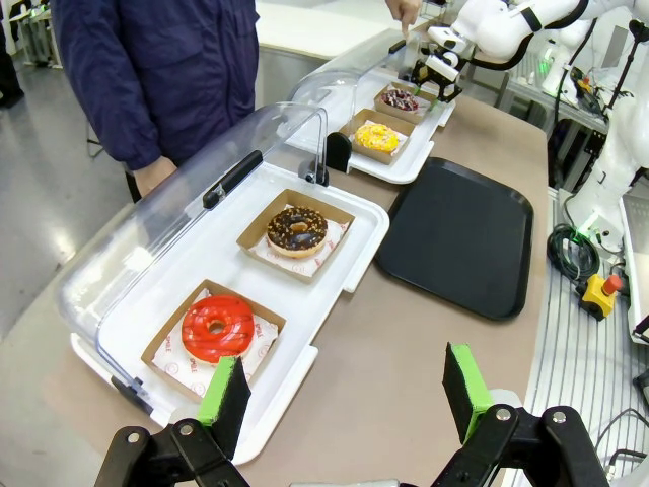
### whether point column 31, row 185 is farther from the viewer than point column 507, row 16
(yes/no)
yes

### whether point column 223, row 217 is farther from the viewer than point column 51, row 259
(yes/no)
no

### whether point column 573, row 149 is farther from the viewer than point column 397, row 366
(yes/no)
yes

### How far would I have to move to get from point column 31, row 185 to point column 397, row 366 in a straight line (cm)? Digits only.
249.3

